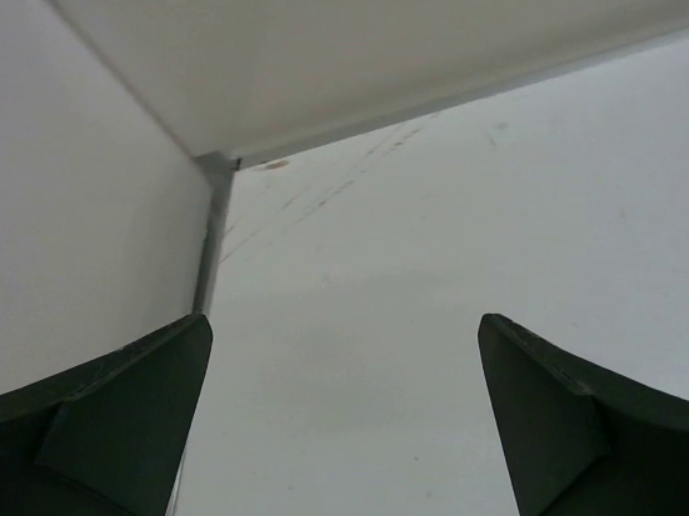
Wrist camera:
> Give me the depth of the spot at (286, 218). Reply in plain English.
The spot at (286, 218) sits 51.0 cm from the camera.
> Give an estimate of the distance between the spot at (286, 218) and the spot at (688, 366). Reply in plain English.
The 3D distance between the spot at (286, 218) and the spot at (688, 366) comes to 36.6 cm.
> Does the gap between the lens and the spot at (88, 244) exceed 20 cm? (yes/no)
Yes
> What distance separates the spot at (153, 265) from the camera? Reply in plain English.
The distance from the camera to the spot at (153, 265) is 52.7 cm.
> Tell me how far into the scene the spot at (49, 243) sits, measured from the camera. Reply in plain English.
The spot at (49, 243) appears at a camera distance of 40.9 cm.
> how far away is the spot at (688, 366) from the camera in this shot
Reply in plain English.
Seen from the camera, the spot at (688, 366) lies at a depth of 29.7 cm.
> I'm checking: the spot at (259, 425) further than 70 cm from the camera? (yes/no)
No
